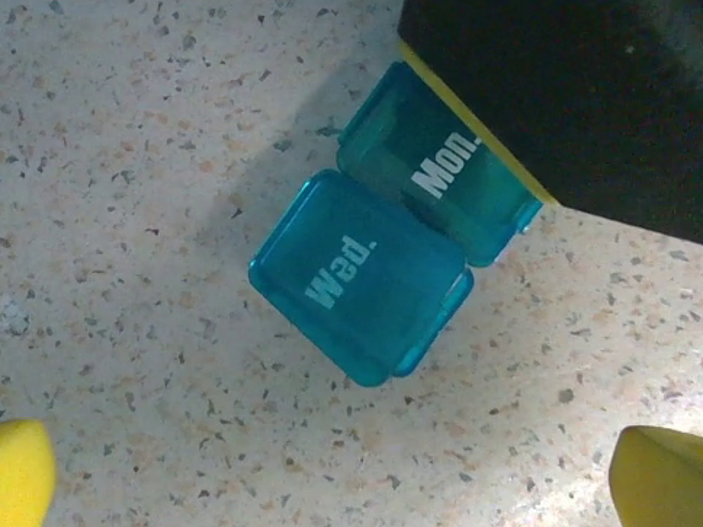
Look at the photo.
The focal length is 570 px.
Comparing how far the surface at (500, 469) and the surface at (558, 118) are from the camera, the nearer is the surface at (558, 118).
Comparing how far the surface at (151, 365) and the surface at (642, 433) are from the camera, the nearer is the surface at (642, 433).
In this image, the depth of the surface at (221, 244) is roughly 13.8 centimeters.
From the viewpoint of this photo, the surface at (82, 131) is 13.8 centimeters away.
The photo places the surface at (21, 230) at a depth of 13.9 centimeters.
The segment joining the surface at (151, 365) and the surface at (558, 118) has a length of 11.2 centimeters.
